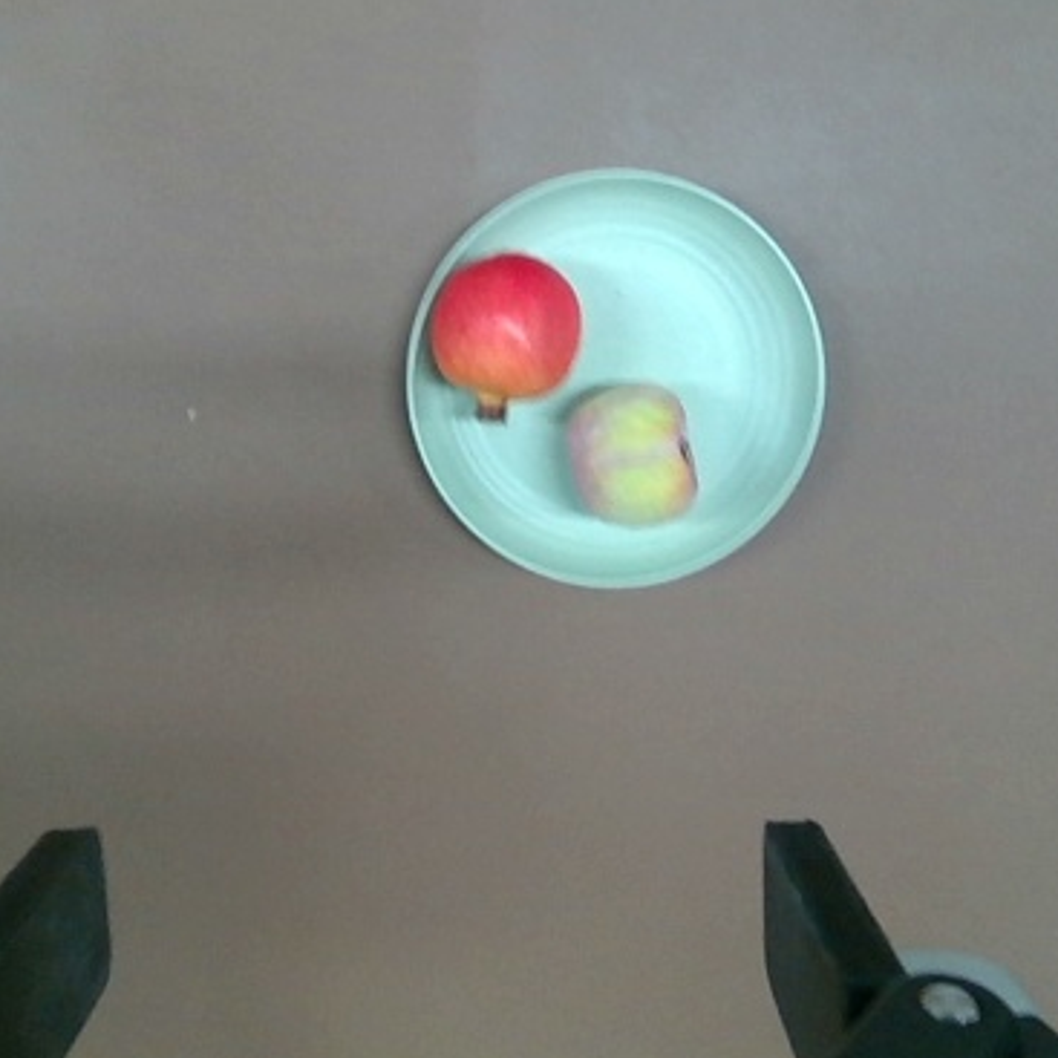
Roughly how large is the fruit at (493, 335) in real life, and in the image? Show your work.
True size ≈ 7.9 cm
Edge pixels: (439, 369), (572, 288)
Size in pixels = √((572 - 439)² + (369 - 288)²) = 156 px
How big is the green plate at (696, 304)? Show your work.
True size ≈ 22.6 cm
Edge pixels: (407, 379), (823, 379)
Size in pixels = 823 - 407 = 416 px
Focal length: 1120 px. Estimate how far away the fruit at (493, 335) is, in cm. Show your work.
Distance from the camera = focal length × true size / size in pixels = 1120 × 7.9 / 156 = 56.7 cm
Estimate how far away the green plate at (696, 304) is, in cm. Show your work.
Distance from the camera = focal length × true size / size in pixels = 1120 × 22.6 / 416 = 60.8 cm
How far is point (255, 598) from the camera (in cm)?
64.6
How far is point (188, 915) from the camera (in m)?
0.673
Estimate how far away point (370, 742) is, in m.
0.655
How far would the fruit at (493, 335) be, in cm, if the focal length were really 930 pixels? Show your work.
Distance from the camera = focal length × true size / size in pixels = 930 × 7.9 / 156 = 47.1 cm
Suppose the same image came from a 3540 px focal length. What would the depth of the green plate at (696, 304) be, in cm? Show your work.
Distance from the camera = focal length × true size / size in pixels = 3540 × 22.6 / 416 = 192.3 cm
